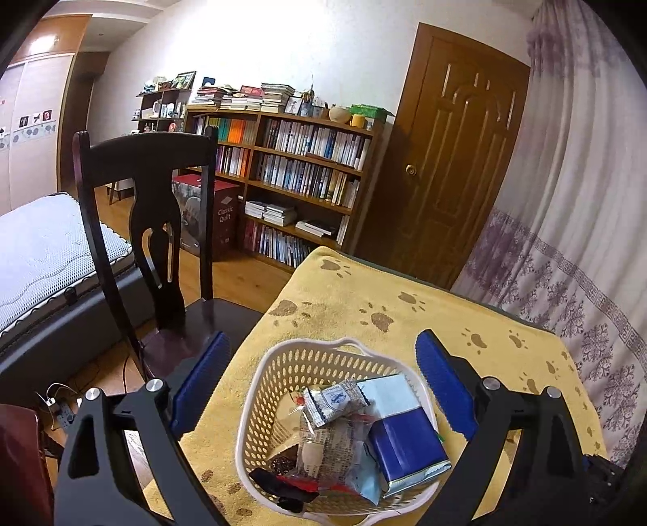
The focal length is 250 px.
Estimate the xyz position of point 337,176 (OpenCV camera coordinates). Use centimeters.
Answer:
(10.5, -56.7, 152.1)

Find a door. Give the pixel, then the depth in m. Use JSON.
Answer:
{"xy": [457, 162], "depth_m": 1.375}

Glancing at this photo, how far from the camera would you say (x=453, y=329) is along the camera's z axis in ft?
1.388

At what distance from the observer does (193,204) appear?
5.084 feet

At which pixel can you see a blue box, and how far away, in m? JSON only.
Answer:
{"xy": [404, 445], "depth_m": 0.148}

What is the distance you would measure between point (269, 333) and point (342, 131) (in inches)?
57.29

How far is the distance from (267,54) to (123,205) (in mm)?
2265

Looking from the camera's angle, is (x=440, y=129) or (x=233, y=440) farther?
(x=440, y=129)

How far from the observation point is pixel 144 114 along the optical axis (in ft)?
6.247

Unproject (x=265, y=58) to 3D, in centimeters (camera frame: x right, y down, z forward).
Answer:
(-45.1, -168.1, 146.5)

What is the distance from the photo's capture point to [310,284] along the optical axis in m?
0.419

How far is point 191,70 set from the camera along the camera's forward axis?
1692 mm

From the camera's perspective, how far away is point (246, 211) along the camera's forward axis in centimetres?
178.1

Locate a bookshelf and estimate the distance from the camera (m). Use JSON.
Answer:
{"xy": [299, 178], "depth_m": 1.625}

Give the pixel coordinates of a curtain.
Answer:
(586, 202)

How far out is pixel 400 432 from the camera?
16.1 cm

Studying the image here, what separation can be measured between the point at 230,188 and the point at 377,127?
3.509 ft

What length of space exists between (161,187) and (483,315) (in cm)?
82.5

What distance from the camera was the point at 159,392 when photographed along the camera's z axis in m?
0.061

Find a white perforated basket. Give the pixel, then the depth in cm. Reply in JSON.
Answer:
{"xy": [283, 364], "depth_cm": 22.4}

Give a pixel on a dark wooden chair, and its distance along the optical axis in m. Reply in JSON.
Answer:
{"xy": [150, 243], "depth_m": 0.503}

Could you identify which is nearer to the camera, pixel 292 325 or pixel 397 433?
pixel 397 433

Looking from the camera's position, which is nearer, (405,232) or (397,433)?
(397,433)
